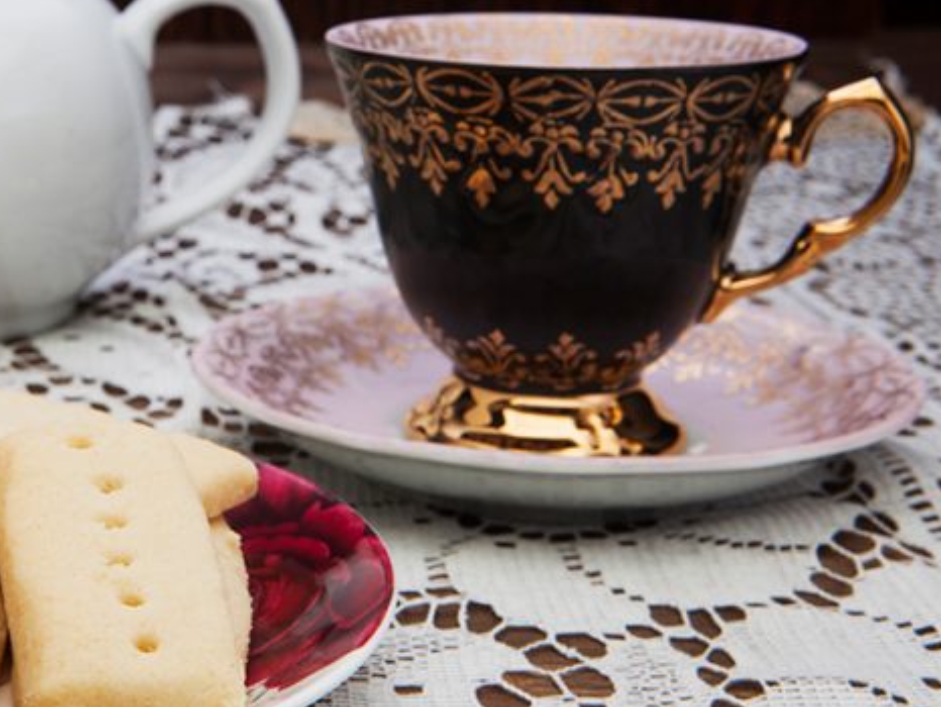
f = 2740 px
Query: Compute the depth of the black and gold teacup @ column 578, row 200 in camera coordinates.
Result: 50.4 cm.
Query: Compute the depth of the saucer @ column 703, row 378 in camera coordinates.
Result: 58.1 cm.
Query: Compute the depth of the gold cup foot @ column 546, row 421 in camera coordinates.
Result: 53.3 cm.
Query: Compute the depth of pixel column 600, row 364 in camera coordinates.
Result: 52.5 cm.
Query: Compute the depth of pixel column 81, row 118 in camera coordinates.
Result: 62.4 cm.
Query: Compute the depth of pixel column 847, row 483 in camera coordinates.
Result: 53.2 cm.
